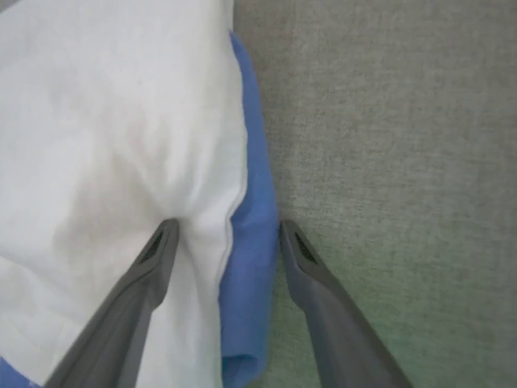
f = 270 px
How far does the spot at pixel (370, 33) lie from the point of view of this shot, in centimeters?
11.0cm
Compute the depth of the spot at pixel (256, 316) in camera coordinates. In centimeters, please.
9.6cm
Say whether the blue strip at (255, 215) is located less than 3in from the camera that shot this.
No
